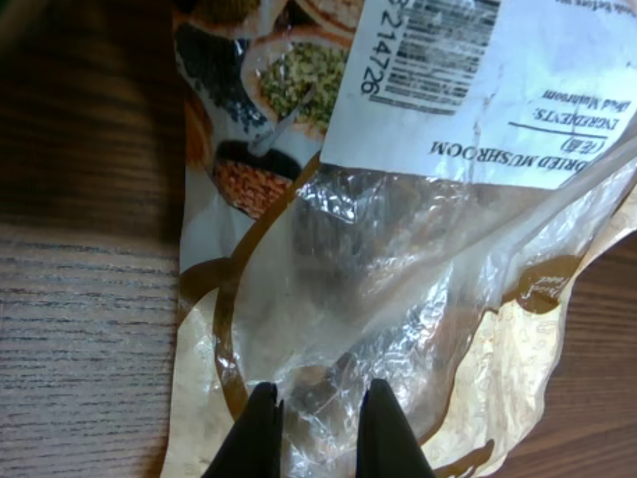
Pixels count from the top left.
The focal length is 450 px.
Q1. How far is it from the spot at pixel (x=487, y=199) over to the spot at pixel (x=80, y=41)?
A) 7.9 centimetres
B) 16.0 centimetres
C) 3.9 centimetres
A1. A

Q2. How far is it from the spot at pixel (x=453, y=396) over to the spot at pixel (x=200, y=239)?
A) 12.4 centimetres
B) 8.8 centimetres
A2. B

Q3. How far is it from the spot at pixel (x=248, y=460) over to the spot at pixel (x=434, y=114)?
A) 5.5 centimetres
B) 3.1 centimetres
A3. A

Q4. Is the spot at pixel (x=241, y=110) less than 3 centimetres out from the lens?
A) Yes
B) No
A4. B

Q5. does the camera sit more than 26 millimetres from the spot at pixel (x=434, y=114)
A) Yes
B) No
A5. A

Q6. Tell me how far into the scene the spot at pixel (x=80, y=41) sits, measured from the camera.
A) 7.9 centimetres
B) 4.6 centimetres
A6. A

